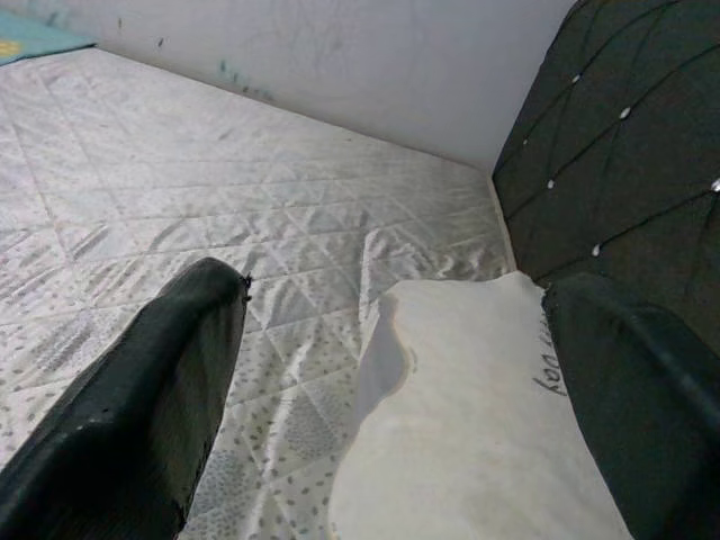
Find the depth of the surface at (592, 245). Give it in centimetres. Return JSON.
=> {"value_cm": 67.9}
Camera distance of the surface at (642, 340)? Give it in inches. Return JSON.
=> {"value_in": 2.8}
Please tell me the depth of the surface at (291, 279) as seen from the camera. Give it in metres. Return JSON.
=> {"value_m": 0.723}
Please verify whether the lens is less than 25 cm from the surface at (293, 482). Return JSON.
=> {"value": false}
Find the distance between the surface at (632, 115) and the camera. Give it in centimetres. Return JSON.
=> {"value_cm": 67.3}
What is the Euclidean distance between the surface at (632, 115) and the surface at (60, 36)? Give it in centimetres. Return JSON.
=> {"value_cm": 141.0}
